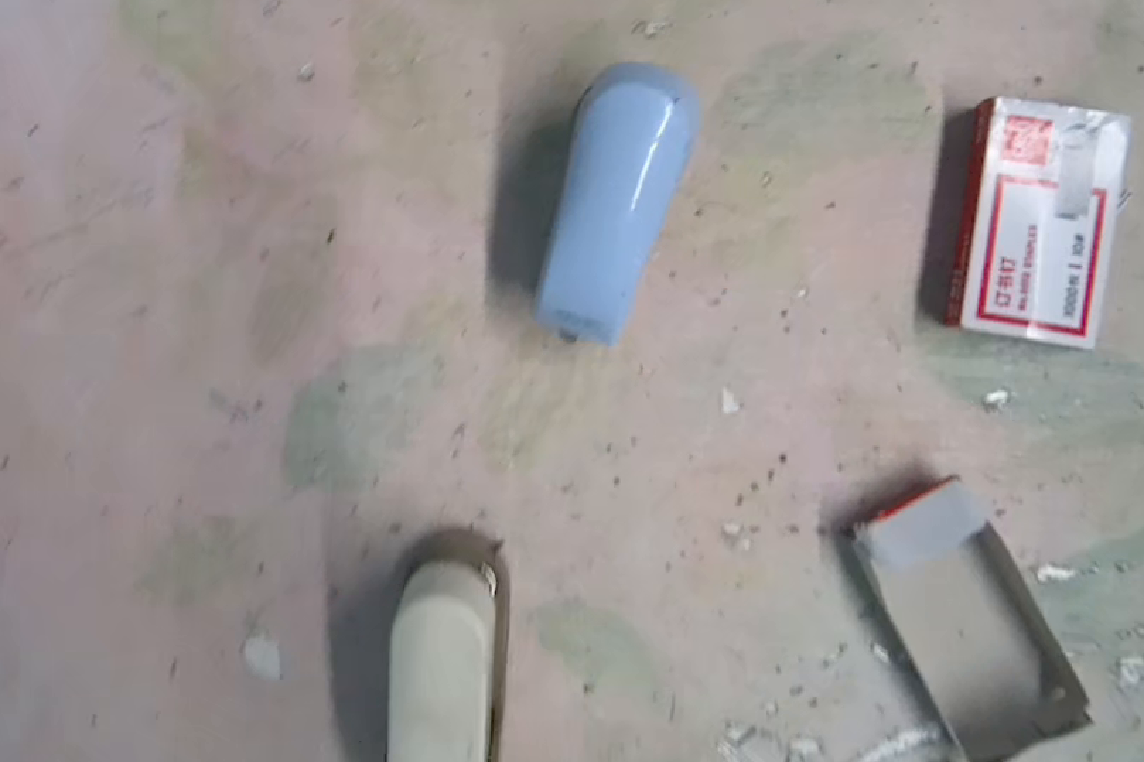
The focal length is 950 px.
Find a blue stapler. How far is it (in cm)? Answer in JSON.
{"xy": [615, 207], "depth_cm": 21.4}
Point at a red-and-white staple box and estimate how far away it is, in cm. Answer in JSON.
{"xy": [1040, 221], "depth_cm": 22.0}
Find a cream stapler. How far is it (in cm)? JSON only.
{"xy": [446, 684], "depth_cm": 21.1}
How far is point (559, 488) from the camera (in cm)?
24.5
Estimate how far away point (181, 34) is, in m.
0.261
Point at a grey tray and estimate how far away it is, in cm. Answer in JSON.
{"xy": [969, 631], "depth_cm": 22.8}
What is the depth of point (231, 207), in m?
0.258
